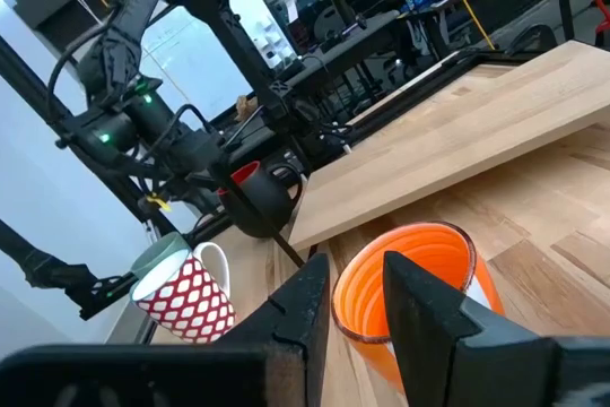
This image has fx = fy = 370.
Input: Robot self-check: advance 0.078 meters in gripper direction; still short of the orange mug?
Output: yes
Input: Is the orange mug further left than the gripper is?
Output: no
